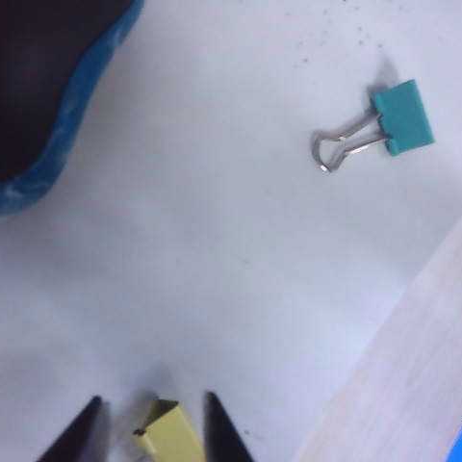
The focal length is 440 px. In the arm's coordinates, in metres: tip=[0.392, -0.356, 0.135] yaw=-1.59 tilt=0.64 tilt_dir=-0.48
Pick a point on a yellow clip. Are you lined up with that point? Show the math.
Yellow clip: pixel (169, 436)
Where the gripper would land if lowered straight down: (122, 356)
Gap right in the picture ≈ 0.014 m
Gap up in the picture ≈ -0.024 m
Picture right, in the arm's axes = (cos(yaw), sin(yaw)) = (cos(-1.59), sin(-1.59)) = (-0.019, -1.000)
Picture up, in the arm's axes = (-sin(yaw), cos(yaw)) = (1.000, -0.019)
Move = gap right × picture right + gap up × picture up = 0.014 × (-0.019, -1.000) + (-0.024) × (1.000, -0.019) = (-0.024, -0.014) m
New position = tip + move = (0.392, -0.356) + (-0.024, -0.014) = (0.368, -0.370) m
Distance to move = √((-0.024)² + (-0.014)²) = 0.028 m
Lined up (within 0.02 m)? 0.028 ≥ 0.02, so no
